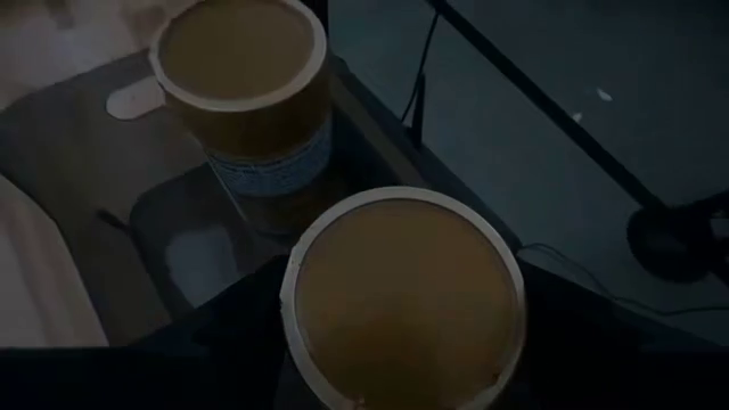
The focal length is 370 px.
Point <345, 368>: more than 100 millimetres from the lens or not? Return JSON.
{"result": false}

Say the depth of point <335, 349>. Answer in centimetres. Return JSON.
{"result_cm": 8.3}

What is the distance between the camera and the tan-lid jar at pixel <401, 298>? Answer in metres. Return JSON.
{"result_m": 0.089}

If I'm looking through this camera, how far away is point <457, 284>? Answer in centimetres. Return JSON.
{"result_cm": 9.0}

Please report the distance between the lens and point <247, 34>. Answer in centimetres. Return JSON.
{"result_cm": 12.9}

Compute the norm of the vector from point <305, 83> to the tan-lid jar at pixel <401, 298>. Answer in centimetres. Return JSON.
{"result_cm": 7.4}

